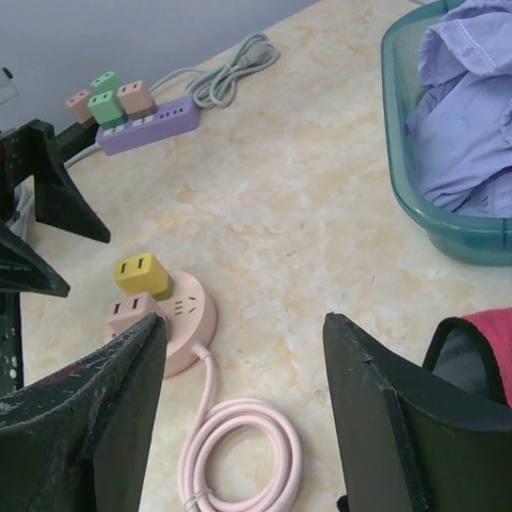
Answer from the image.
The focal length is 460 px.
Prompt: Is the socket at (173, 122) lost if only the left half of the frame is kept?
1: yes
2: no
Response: 2

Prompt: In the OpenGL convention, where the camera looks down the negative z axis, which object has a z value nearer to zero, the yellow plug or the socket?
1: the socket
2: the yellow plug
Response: 2

